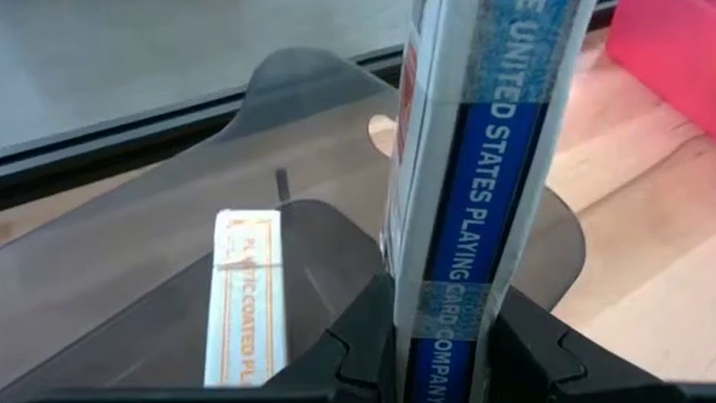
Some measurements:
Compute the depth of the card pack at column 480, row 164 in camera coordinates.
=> 6.6 cm.
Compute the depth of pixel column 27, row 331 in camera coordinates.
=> 18.8 cm.
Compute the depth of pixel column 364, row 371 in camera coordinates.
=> 6.1 cm.
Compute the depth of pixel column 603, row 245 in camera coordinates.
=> 23.2 cm.
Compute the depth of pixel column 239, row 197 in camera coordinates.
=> 23.1 cm.
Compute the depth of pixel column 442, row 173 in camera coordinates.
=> 6.8 cm.
